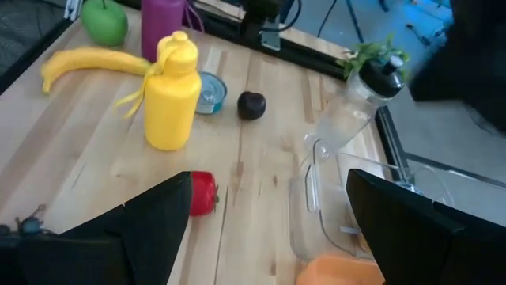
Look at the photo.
true width of the dark round fruit near 251,104 (centimetres) = 5
the dark round fruit near 251,104 distance from lens (centimetres) = 49
distance from the dark round fruit near 251,104 to the red fruit near 204,200 (centimetres) = 22
